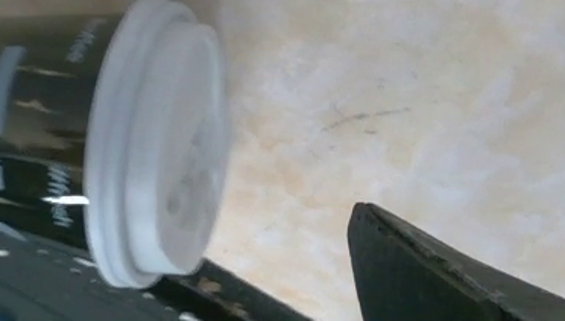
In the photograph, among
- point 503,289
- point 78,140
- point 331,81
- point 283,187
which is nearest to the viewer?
point 503,289

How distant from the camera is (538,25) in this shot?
23.6 cm

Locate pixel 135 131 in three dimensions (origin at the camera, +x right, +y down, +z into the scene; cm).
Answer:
(-3.7, -0.7, 16.2)

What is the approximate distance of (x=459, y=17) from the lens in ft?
0.765

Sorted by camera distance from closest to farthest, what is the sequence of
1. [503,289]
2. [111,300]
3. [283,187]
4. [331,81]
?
[503,289]
[331,81]
[283,187]
[111,300]

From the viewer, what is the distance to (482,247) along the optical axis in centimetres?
29.1

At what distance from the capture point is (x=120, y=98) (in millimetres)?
162

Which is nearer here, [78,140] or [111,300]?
[78,140]

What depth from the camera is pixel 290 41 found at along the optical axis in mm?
237

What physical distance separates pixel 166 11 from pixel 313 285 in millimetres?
162

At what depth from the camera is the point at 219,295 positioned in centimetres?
31.1

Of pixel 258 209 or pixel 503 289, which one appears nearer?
pixel 503 289

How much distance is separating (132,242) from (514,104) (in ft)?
0.501

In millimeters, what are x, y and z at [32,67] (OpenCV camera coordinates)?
(-68, -25, 170)

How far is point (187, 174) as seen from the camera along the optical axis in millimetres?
189

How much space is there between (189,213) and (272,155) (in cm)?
7.6

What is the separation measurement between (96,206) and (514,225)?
0.605 ft

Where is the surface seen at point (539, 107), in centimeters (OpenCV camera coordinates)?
(9.1, -2.0, 25.4)

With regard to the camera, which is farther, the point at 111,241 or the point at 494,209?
the point at 494,209

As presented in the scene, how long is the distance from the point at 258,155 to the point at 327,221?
43mm

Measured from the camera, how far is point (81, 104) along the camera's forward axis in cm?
16.3

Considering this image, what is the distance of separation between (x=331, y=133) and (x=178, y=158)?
3.58 inches

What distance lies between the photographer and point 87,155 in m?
0.162
